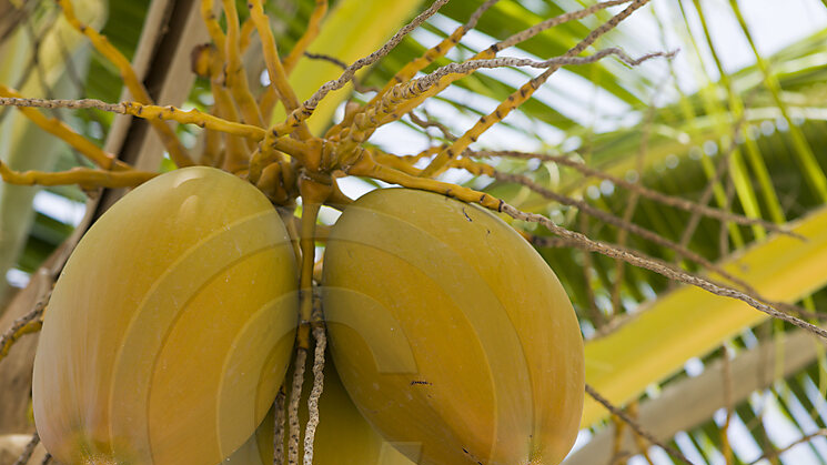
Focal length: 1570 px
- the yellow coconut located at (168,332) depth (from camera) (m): 1.071
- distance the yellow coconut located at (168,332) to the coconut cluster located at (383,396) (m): 0.166
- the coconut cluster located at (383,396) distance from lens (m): 1.131
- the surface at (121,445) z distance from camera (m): 1.078
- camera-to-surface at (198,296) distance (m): 1.078
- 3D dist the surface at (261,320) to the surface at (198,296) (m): 0.053
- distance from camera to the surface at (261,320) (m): 1.108
